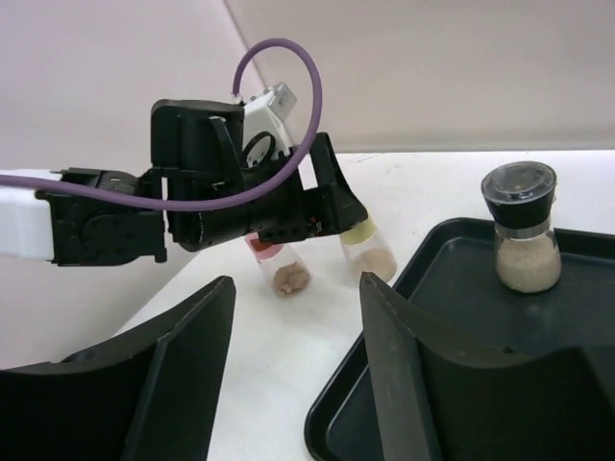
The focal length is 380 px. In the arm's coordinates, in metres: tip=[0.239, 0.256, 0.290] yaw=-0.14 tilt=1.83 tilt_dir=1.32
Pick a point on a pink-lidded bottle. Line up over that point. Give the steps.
Pink-lidded bottle: at (283, 274)
Spot straight below the gripper: below the image
Gap right in the image ≈ -0.130 m
Gap up in the image ≈ 0.308 m
Image right, in the arm's axes = (cos(yaw), sin(yaw)) = (cos(-0.14), sin(-0.14)) = (0.990, -0.140)
Image up, in the arm's axes = (-sin(yaw), cos(yaw)) = (0.140, 0.990)
Move = gap right × image right + gap up × image up = -0.130 × (0.990, -0.140) + 0.308 × (0.140, 0.990) = (-0.086, 0.323) m
New position = tip + move = (0.239, 0.256) + (-0.086, 0.323) = (0.153, 0.579) m
Length of the move = √((-0.086)² + 0.323²) = 0.334 m
Lined up before the move (within 0.02 m)? 0.334 ≥ 0.02, so no
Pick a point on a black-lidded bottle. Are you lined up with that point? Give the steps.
Black-lidded bottle: at (524, 235)
Spot straight below the gripper: below the image
Gap right in the image ≈ 0.153 m
Gap up in the image ≈ 0.186 m
Image right, in the arm's axes = (cos(yaw), sin(yaw)) = (cos(-0.14), sin(-0.14)) = (0.990, -0.140)
Image up, in the arm's axes = (-sin(yaw), cos(yaw)) = (0.140, 0.990)
Move = gap right × image right + gap up × image up = 0.153 × (0.990, -0.140) + 0.186 × (0.140, 0.990) = (0.178, 0.163) m
New position = tip + move = (0.239, 0.256) + (0.178, 0.163) = (0.417, 0.419) m
Length of the move = √(0.178² + 0.163²) = 0.241 m
Lined up (within 0.02 m)? 0.241 ≥ 0.02, so no
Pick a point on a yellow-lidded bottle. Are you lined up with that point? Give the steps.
Yellow-lidded bottle: at (370, 249)
Spot straight below the gripper: below the image
Gap right in the image ≈ 0.001 m
Gap up in the image ≈ 0.270 m
Image right, in the arm's axes = (cos(yaw), sin(yaw)) = (cos(-0.14), sin(-0.14)) = (0.990, -0.140)
Image up, in the arm's axes = (-sin(yaw), cos(yaw)) = (0.140, 0.990)
Move = gap right × image right + gap up × image up = 0.001 × (0.990, -0.140) + 0.270 × (0.140, 0.990) = (0.039, 0.267) m
New position = tip + move = (0.239, 0.256) + (0.039, 0.267) = (0.278, 0.523) m
Length of the move = √(0.039² + 0.267²) = 0.270 m
Lined up (within 0.02 m)? 0.270 ≥ 0.02, so no
